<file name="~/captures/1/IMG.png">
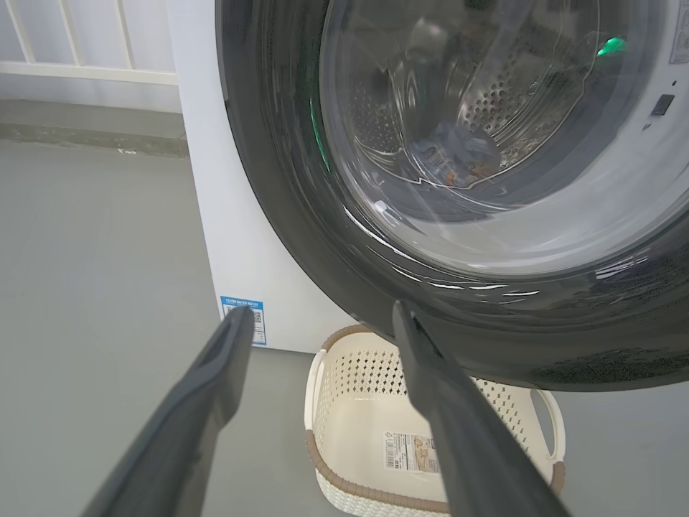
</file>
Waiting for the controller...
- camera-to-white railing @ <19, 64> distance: 85.9 centimeters
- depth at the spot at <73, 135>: 88.1 centimeters
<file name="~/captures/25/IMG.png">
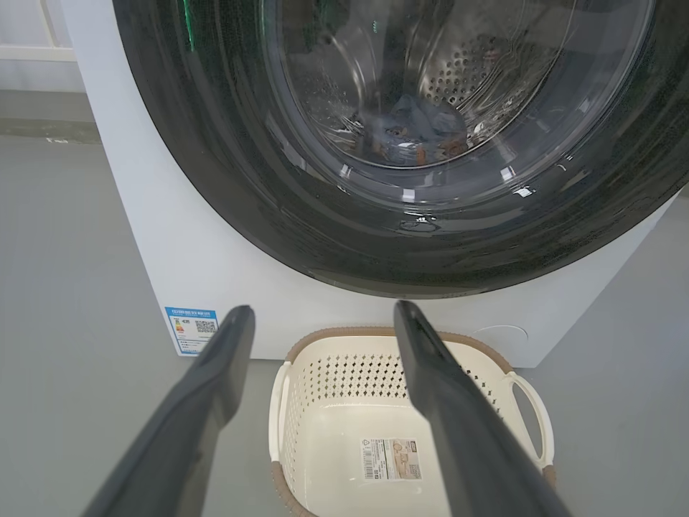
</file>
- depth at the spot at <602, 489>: 43.4 centimeters
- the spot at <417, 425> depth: 47.3 centimeters
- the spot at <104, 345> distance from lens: 46.4 centimeters
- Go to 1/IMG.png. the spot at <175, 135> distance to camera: 89.6 centimeters
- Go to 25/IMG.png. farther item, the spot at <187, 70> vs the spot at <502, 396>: the spot at <502, 396>
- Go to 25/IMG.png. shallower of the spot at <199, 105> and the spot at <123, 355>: the spot at <199, 105>
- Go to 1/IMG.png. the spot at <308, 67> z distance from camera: 30.1 centimeters
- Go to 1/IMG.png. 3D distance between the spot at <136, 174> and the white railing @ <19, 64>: 46.8 centimeters
